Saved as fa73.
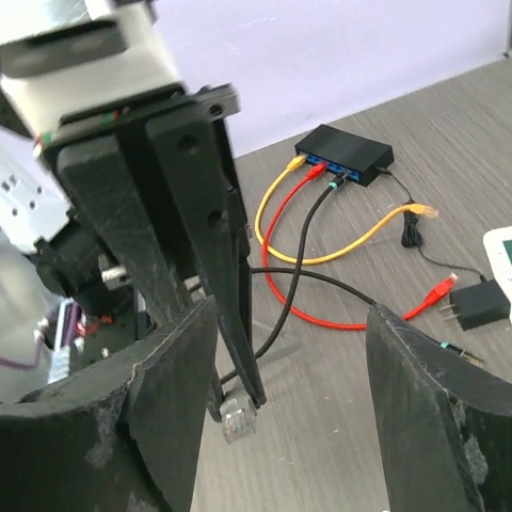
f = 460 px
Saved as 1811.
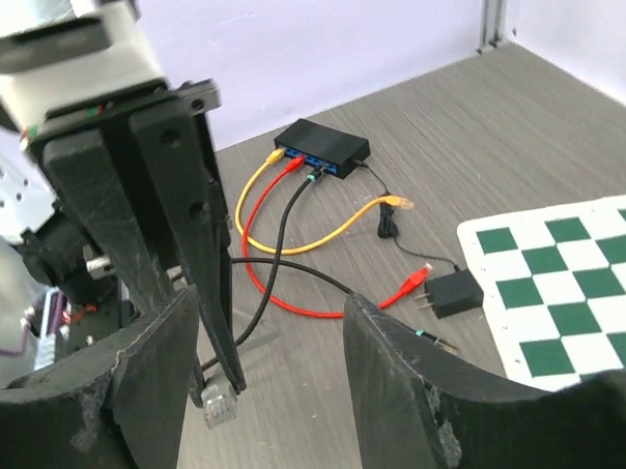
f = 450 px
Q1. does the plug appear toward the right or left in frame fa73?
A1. right

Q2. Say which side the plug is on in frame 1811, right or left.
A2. right

